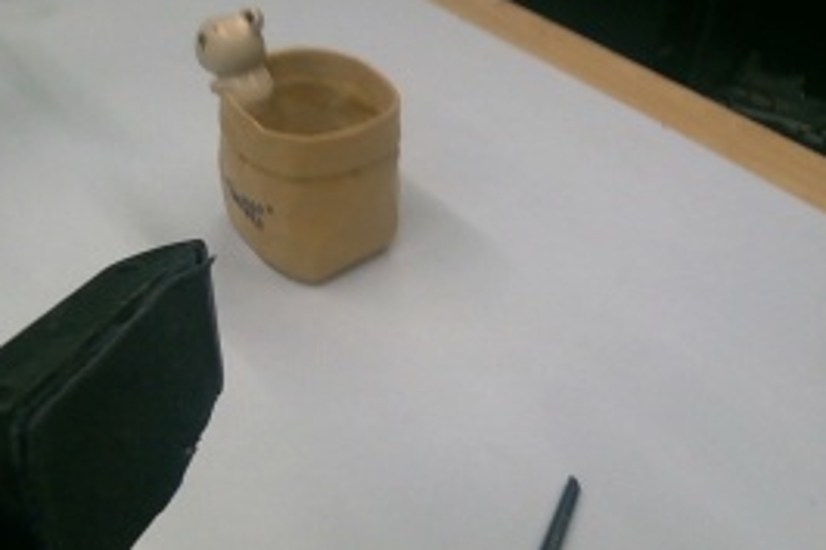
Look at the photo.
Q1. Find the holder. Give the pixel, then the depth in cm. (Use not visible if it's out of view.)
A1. x=312, y=160, 25.7 cm

